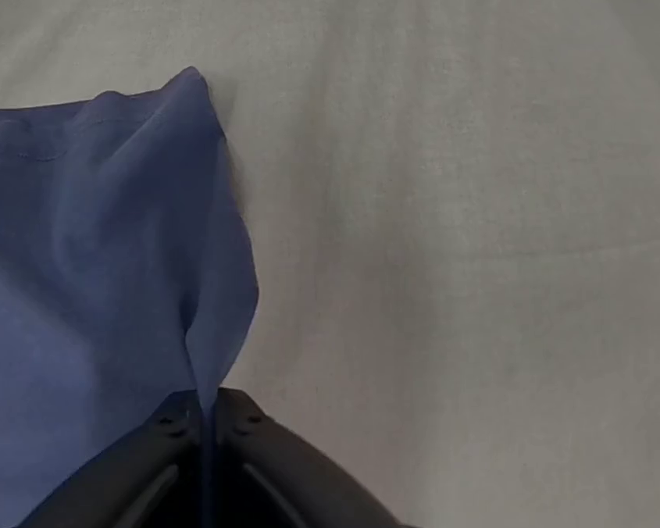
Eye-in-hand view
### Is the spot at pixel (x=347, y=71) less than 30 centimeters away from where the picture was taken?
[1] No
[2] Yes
2

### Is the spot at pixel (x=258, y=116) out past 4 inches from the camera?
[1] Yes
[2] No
1

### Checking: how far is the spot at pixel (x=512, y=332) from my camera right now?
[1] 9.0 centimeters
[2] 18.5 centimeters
2

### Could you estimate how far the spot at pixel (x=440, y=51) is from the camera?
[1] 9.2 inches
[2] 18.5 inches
1

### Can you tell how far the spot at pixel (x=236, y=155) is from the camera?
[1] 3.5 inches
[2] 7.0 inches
2

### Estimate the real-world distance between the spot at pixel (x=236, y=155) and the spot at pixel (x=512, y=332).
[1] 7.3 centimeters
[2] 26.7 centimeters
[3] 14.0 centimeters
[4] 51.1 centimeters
3

